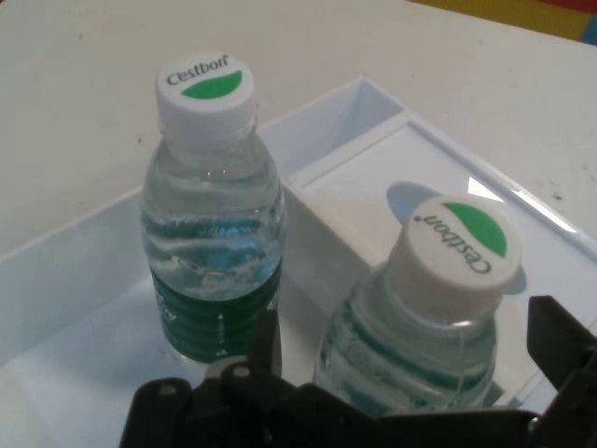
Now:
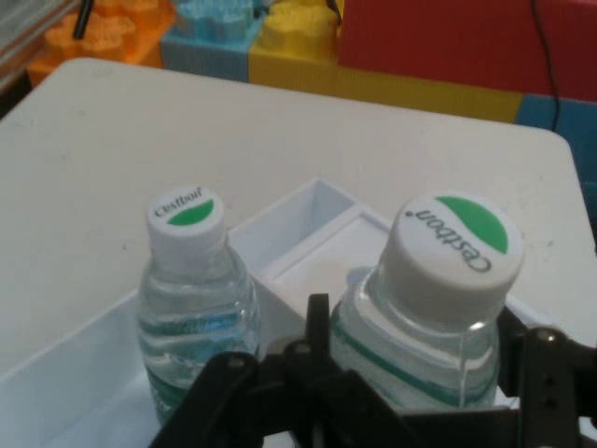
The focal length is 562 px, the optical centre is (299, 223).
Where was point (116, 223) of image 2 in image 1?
[131, 111]
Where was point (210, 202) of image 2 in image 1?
[238, 73]
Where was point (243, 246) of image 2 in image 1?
[271, 148]
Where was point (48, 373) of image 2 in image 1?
[42, 267]
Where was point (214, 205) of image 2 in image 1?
[242, 79]
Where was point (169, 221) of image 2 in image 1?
[184, 92]
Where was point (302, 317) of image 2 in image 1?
[334, 233]
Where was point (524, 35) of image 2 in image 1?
out of view
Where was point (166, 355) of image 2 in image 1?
[174, 259]
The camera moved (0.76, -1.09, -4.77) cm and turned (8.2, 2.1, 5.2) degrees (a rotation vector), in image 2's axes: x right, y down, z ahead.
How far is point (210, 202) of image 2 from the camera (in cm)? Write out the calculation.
In image 1: (238, 73)
Lens distortion: small
Corrected for the turn = (238, 73) rotated by (-8.2, -2.1, -5.2) degrees = (209, 163)
Parallax in y = 163 - 202 = -39 px
Pixels from centre = 163 - 223 = -60 px
Depth = (focal length · move down - pixels from centre · move ahead) / parallax = (562 · (-1.09) - (-60) · (-4.77)) / (-39) = (-612.58 - 286.2) / (-39) = -898.78 / (-39) = 23.0 cm
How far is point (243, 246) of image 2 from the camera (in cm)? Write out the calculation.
In image 1: (271, 148)
Lens distortion: small
Corrected for the turn = (271, 148) rotated by (-8.2, -2.1, -5.2) degrees = (248, 232)
Parallax in y = 232 - 246 = -14 px
Pixels from centre = 232 - 223 = 9 px
Depth = (focal length · move down - pixels from centre · move ahead) / parallax = (562 · (-1.09) - 9 · (-4.77)) / (-14) = (-612.58 - (-42.93)) / (-14) = -569.65 / (-14) = 40.7 cm
